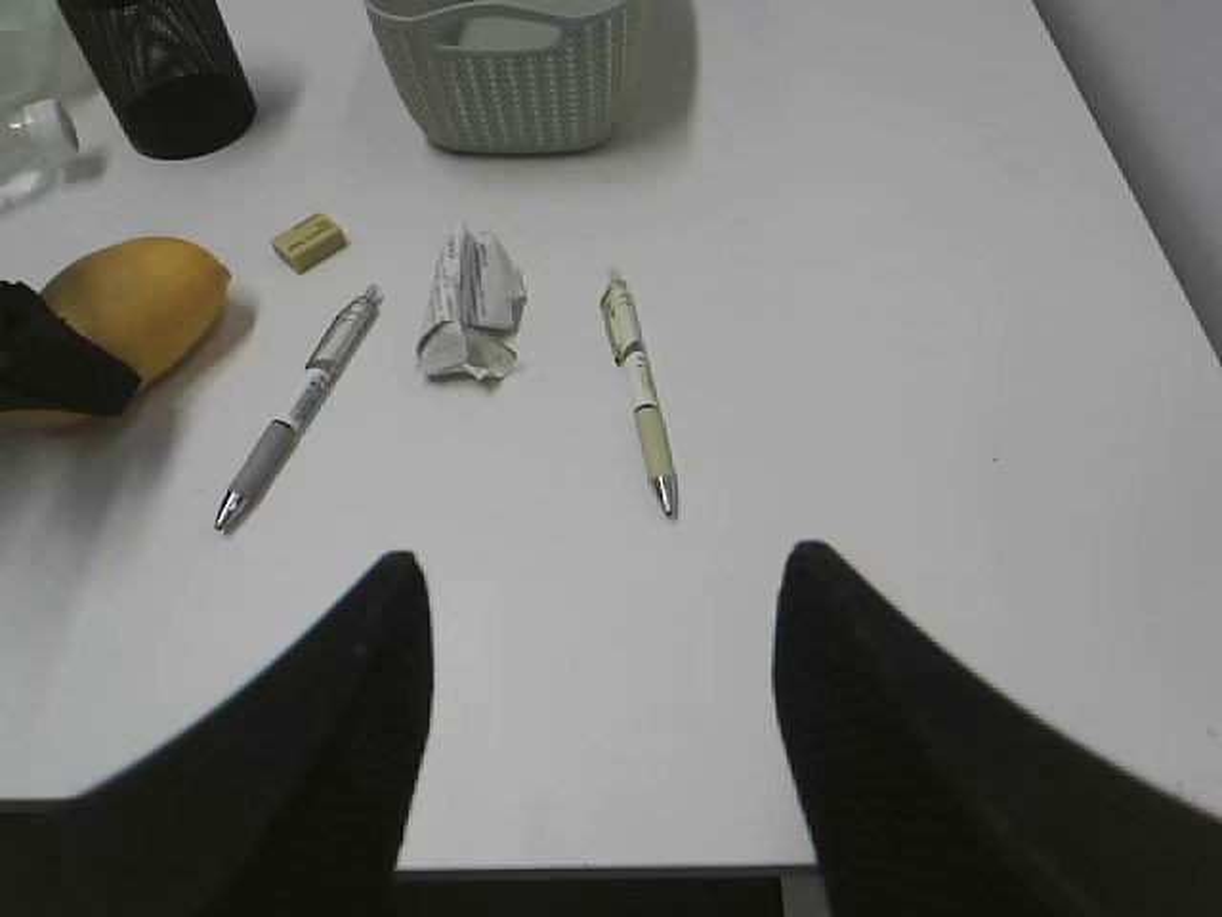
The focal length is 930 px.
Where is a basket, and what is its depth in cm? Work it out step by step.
Location: (493, 77)
Endpoints: (392, 77), (631, 77)
Size in pixels = 631 - 392 = 239 px
True size ~ 12.8 cm
Distance from the camera = focal length * true size / size in pixels = 930 * 12.8 / 239 = 49.8 cm
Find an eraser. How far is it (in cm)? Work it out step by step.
Location: (316, 237)
Endpoints: (282, 258), (336, 226)
Size in pixels = sqrt((336 - 282)**2 + (258 - 226)**2) = 63 px
True size ~ 3.3 cm
Distance from the camera = focal length * true size / size in pixels = 930 * 3.3 / 63 = 48.7 cm
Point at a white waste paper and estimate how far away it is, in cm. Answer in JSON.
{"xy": [478, 297], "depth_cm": 44.2}
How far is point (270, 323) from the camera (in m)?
0.47
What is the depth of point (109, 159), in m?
0.56
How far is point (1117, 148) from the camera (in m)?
0.56
